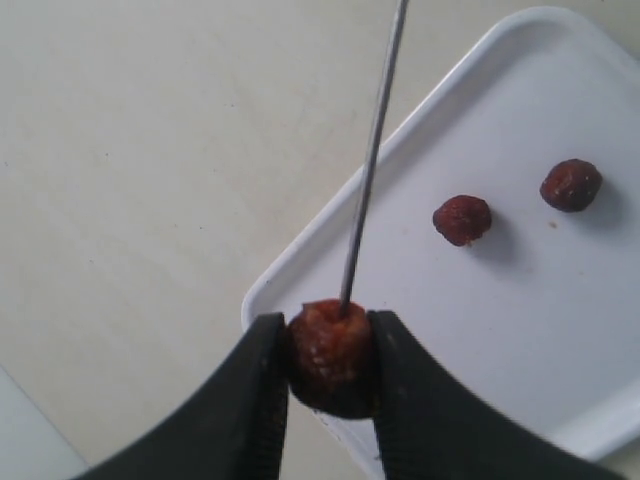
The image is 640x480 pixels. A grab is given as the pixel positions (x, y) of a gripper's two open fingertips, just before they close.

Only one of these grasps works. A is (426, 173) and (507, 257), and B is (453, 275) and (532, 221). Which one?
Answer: A

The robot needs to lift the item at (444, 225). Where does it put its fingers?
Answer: [[422, 192], [507, 240]]

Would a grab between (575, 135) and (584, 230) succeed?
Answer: Yes

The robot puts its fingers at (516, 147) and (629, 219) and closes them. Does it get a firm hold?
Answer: Yes

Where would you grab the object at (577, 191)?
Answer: [[521, 206], [621, 158]]

